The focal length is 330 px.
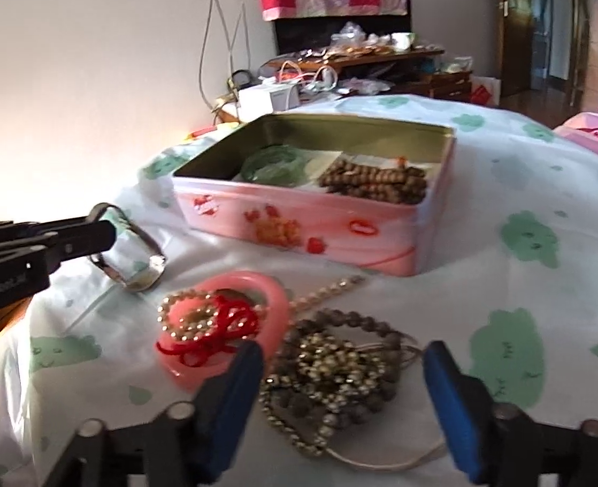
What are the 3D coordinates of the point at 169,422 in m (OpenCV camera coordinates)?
(-0.034, 0.044, 0.069)

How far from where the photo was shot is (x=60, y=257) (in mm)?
130

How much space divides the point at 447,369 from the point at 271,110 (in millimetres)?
1145

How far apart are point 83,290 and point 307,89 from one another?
1.249 m

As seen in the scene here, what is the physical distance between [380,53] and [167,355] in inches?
57.62

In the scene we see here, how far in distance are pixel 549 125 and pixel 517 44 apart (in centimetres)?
104.3

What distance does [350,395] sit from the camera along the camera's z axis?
11.5cm

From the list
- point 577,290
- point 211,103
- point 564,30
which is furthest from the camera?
point 564,30

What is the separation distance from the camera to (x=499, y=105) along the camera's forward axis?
230.0 centimetres

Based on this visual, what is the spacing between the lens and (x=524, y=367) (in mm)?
120

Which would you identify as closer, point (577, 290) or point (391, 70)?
point (577, 290)

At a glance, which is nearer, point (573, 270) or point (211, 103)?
point (573, 270)

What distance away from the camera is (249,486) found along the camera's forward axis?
10.4cm

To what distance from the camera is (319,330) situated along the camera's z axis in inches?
6.07

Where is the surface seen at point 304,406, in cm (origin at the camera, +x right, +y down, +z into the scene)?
(0.1, 6.4, 11.7)

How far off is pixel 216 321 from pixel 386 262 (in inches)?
3.92

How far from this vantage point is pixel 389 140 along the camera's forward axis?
0.290m

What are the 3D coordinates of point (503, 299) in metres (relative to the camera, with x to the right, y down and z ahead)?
(0.113, 0.030, 0.154)

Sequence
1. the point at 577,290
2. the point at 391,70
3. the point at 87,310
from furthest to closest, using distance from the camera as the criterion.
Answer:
the point at 391,70
the point at 87,310
the point at 577,290

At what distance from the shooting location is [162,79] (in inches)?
48.83

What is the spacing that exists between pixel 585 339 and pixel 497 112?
0.371m

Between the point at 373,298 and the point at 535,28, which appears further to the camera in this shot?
the point at 535,28

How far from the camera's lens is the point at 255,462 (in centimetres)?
11.3
